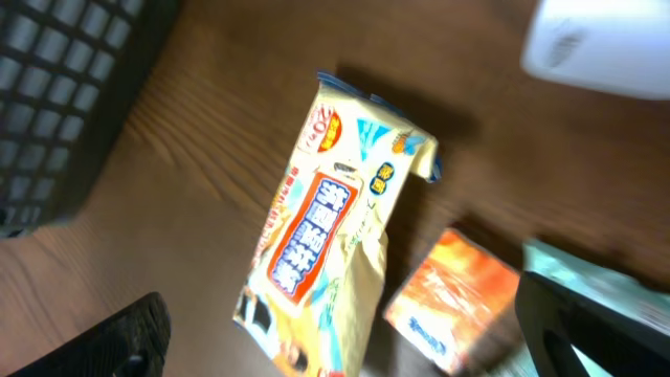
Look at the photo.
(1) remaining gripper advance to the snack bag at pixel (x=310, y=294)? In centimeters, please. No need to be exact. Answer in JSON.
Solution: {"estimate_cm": 9}
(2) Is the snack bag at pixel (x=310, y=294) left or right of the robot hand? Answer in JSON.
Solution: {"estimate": "left"}
